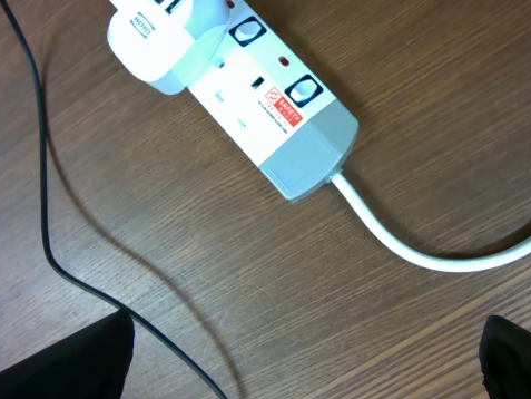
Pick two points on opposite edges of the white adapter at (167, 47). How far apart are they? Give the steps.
Real span ≈ 5.9 cm
Edges: (110, 47), (217, 47)
Span in the image = 217 − 110 = 107 px
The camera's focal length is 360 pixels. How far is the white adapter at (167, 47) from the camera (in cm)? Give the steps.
Depth = focal length × real span / span in the image = 360 × 5.9 / 107 = 19.9 cm
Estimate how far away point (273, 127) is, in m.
0.219
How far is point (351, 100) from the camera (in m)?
0.239
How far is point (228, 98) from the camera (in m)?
0.224
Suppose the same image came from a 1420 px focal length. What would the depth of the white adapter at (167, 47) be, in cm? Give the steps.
Depth = focal length × real span / span in the image = 1420 × 5.9 / 107 = 78.3 cm
